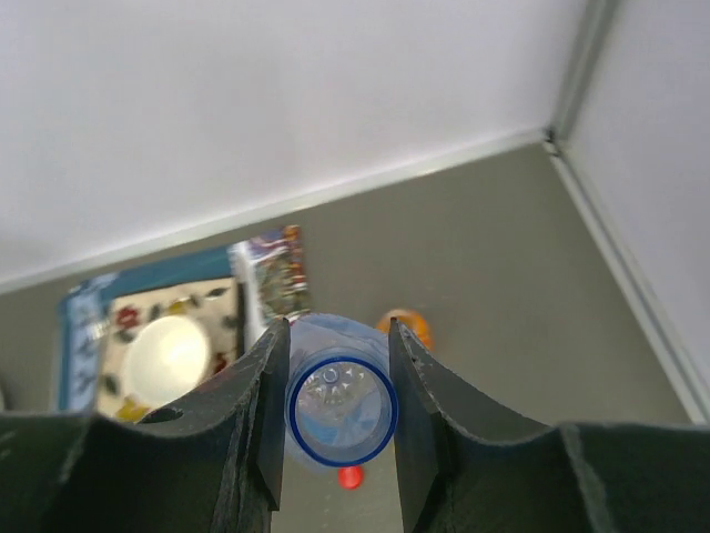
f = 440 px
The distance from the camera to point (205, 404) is 3.1 inches.
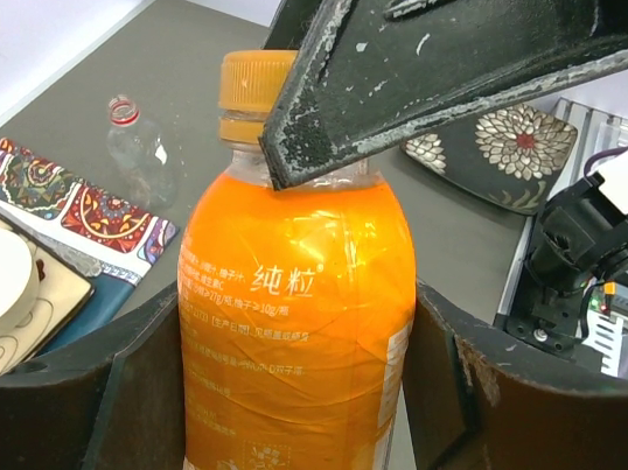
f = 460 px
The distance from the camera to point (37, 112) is 25.3 inches.
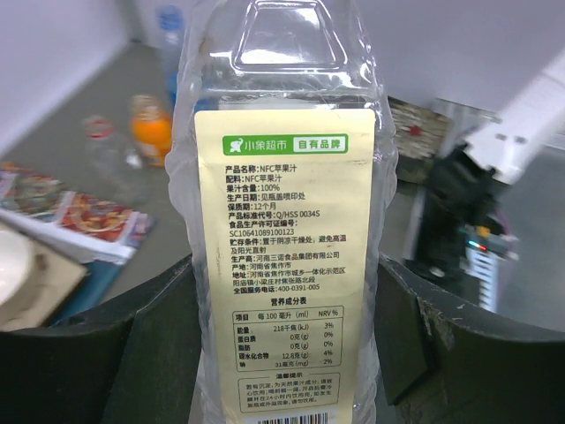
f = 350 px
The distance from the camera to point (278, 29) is 4.0 inches.
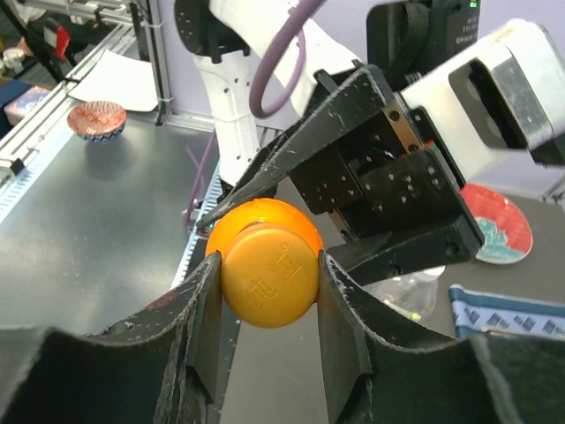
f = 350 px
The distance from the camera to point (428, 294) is 16.8 inches.
